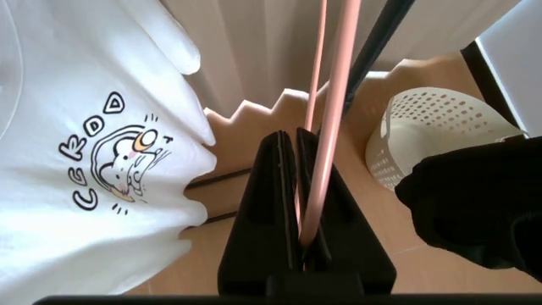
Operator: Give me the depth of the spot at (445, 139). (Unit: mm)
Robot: 1220 mm
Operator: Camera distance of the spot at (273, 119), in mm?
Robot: 1368 mm
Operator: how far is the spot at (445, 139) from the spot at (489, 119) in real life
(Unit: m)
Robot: 0.194 m
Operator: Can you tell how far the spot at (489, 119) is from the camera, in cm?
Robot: 104.9 cm
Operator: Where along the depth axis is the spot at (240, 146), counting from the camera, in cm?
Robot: 132.8 cm
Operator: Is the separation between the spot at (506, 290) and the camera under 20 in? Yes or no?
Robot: no
